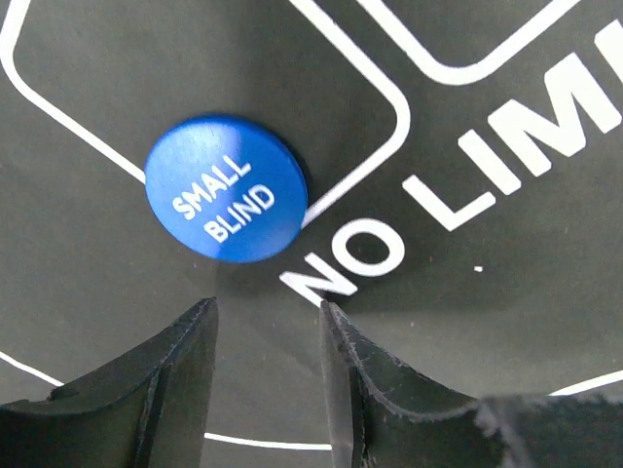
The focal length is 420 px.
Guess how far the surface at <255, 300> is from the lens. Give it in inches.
6.1 in

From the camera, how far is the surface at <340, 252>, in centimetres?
13.6 cm

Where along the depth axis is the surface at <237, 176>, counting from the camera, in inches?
4.6 in

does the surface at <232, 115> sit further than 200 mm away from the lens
no

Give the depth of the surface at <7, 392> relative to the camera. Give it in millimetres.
230 mm

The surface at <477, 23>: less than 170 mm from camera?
yes

